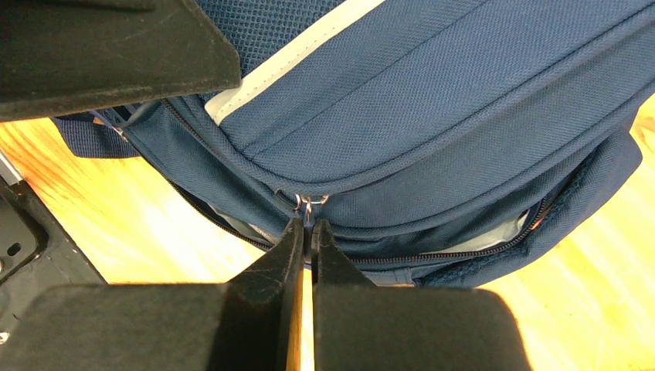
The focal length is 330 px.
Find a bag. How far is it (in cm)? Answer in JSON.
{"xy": [426, 117], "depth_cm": 11.6}
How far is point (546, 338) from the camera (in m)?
0.23
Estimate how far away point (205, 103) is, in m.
0.12
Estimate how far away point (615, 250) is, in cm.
22.4
